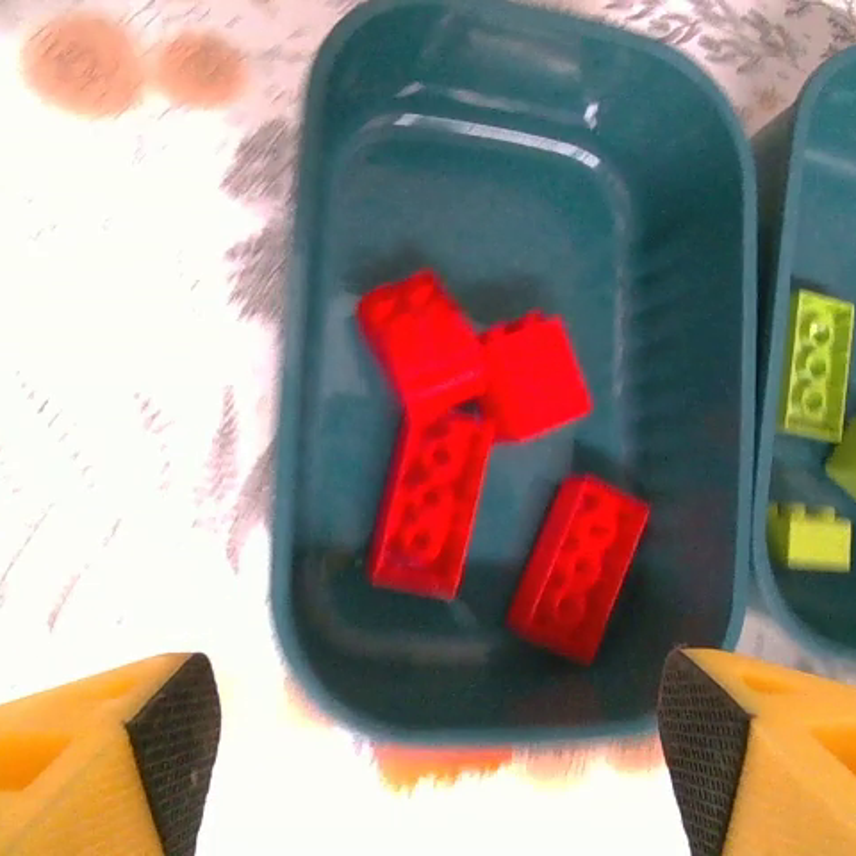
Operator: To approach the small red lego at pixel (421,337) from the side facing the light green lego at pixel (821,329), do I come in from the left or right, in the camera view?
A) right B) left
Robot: A
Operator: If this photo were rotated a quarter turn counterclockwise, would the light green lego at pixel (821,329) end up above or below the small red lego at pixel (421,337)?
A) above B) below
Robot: A
